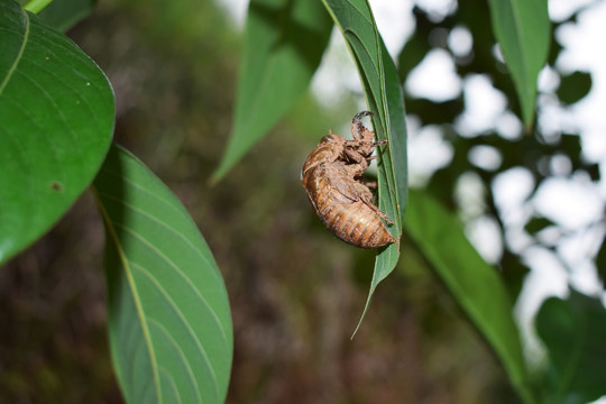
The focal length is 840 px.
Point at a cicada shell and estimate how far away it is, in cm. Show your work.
Pixel: (346, 187)
Opposite edges: (332, 134), (360, 247)
Span in the image = √((360 - 332)² + (247 - 134)²) = 116 px
Physical span ≈ 2.5 cm
Distance = focal length × physical span / span in the image = 840 × 2.5 / 116 = 18.1 cm
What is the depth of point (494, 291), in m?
0.221
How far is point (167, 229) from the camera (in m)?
0.172
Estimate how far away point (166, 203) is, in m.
0.170
